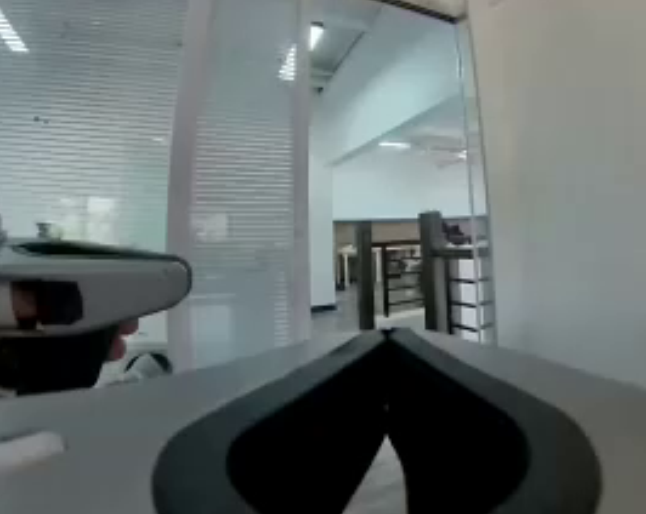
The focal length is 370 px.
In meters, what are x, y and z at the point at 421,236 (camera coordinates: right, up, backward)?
(0.754, 0.143, -2.786)

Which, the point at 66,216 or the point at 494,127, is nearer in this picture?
the point at 66,216

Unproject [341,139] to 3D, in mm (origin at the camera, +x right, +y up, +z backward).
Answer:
(185, 1347, -4086)

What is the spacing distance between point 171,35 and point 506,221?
5.482 feet

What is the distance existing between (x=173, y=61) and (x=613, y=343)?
202.4 centimetres

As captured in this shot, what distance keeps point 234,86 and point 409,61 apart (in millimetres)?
2076

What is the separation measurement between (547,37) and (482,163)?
0.735 m

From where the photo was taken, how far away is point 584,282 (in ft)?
4.525

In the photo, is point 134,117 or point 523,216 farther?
point 523,216

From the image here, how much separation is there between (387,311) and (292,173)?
9.904 ft

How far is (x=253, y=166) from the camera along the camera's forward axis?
127.9cm

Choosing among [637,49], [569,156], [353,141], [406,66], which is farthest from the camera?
[353,141]

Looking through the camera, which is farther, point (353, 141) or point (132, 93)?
point (353, 141)

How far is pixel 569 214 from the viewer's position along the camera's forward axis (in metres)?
1.403

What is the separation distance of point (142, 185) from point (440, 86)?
215.8cm

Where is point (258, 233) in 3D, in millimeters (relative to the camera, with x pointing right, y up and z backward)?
(-225, 76, -1306)

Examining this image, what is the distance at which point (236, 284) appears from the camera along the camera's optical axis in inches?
50.83

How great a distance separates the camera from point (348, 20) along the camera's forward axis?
3.200 m

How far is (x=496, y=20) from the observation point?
63.26 inches

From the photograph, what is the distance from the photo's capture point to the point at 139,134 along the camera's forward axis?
3.699ft

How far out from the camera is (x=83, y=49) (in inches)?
40.61

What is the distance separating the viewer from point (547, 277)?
1.558m

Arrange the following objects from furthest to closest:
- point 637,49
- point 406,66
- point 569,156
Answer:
point 406,66 → point 569,156 → point 637,49
